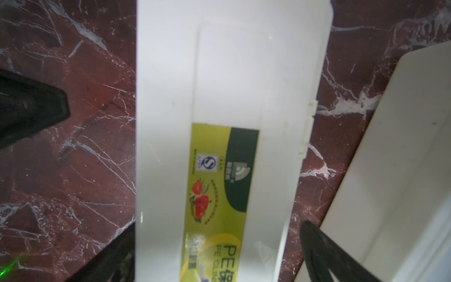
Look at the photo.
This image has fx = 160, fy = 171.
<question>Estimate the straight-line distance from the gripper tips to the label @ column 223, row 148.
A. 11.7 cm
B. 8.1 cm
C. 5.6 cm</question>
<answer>C</answer>
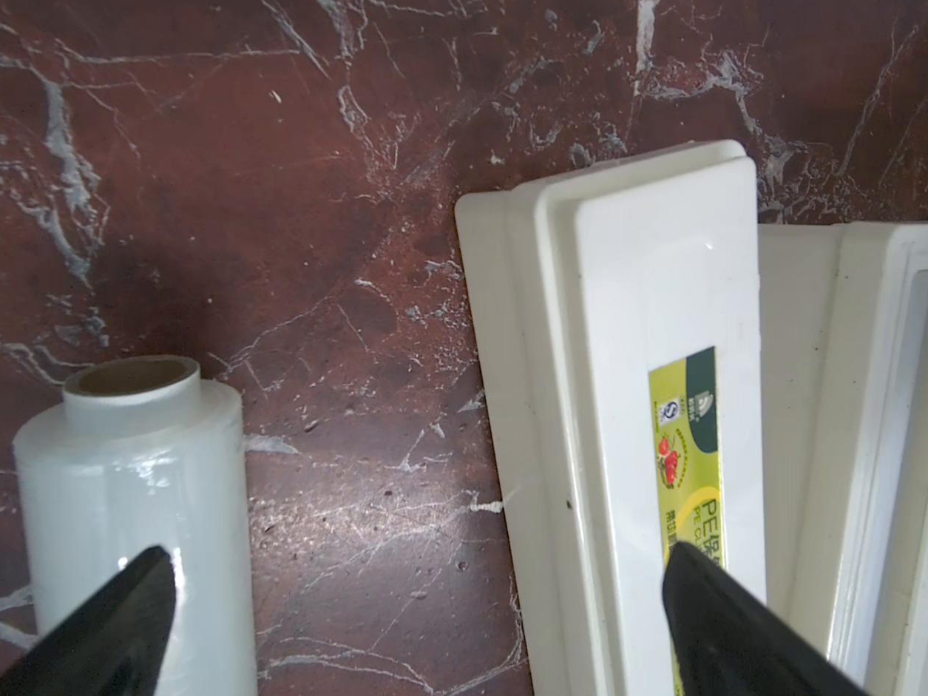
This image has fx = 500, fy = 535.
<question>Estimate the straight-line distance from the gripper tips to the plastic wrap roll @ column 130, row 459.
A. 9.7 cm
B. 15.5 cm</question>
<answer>A</answer>
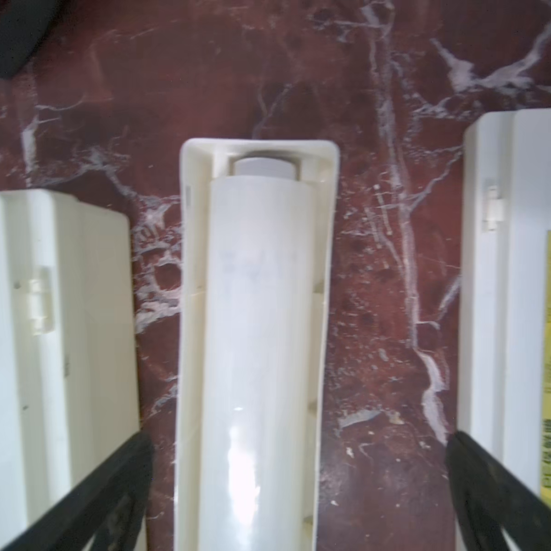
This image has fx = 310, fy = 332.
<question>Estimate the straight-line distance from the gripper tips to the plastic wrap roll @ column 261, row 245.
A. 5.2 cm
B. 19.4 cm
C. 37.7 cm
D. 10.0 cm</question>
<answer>D</answer>
